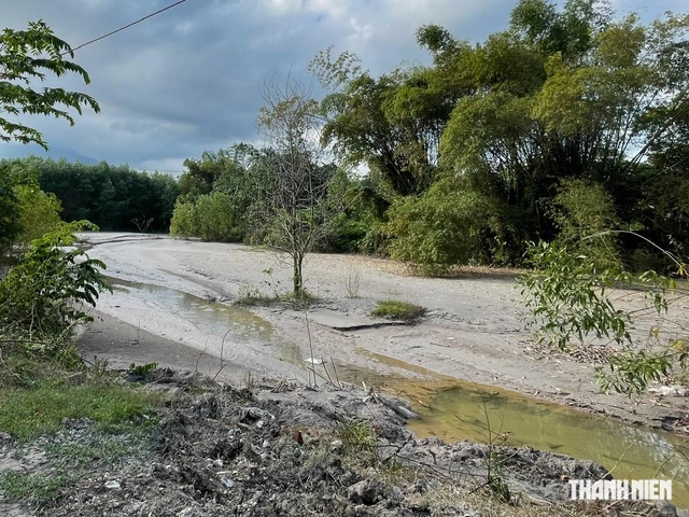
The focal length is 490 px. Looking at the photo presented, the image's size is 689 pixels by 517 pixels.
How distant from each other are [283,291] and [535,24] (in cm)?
1195

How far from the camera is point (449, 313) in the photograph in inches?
379

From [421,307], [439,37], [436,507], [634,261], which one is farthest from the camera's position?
[439,37]

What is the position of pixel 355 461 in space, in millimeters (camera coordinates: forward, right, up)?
(3264, 76, -1363)

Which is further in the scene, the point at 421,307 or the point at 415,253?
the point at 415,253

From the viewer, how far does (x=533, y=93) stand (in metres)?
14.8

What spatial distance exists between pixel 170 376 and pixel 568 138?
1438 centimetres

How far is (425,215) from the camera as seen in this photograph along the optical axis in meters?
15.4

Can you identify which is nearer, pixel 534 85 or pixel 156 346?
pixel 156 346

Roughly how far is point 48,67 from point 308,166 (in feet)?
18.5

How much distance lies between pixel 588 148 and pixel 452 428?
13217 millimetres

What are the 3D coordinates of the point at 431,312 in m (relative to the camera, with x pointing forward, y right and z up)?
(9.79, 1.75, -1.10)

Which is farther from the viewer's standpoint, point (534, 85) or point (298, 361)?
point (534, 85)

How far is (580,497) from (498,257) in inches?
579

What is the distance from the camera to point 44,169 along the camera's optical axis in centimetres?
3753

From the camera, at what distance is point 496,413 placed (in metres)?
5.51

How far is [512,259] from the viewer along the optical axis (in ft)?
56.9

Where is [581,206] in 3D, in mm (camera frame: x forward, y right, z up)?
(13906, 6796, 1495)

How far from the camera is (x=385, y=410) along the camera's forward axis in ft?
16.6

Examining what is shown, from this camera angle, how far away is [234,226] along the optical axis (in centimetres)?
3014

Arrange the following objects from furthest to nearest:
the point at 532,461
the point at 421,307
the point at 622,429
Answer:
the point at 421,307 → the point at 622,429 → the point at 532,461

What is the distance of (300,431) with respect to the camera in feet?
12.4

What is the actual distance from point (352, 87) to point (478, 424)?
16959 millimetres
